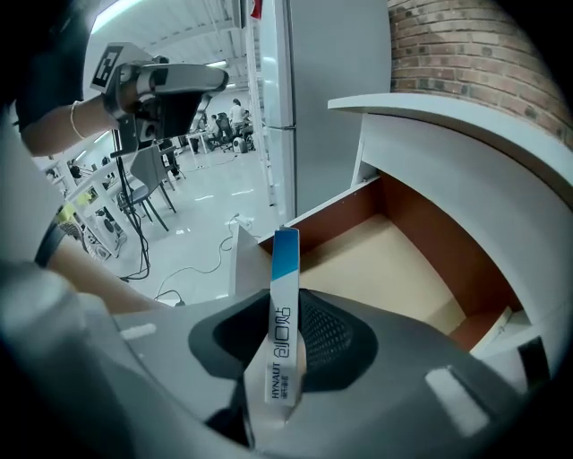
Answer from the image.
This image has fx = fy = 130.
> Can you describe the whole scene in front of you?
My gripper is holding a slim, printed white-and-blue box near an open, empty-looking drawer in a white unit with a curved top. On the left, a person's arm is beside another dark handheld device, and behind it is a bright workspace with a shiny white floor, chairs and people. A tall pale cabinet or fridge and a brick wall are also in view.
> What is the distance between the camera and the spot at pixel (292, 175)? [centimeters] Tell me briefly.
59.4cm from the camera.
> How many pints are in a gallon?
Eight pints.
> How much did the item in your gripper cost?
I can't tell its price from the photo.
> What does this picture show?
It shows a gripper holding a slim printed box next to an open drawer in a bright indoor workspace.
